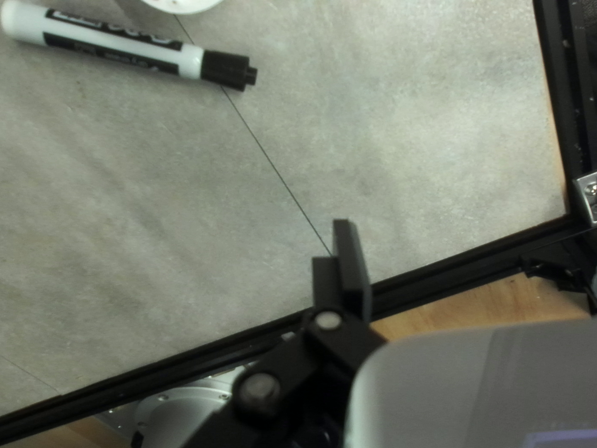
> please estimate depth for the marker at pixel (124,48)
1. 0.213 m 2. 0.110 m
1
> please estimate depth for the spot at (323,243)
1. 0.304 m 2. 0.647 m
1
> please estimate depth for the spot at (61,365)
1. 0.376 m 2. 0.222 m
1
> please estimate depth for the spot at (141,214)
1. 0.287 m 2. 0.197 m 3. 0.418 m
1
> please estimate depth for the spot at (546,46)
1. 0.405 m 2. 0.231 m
2
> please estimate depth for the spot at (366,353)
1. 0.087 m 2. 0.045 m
1
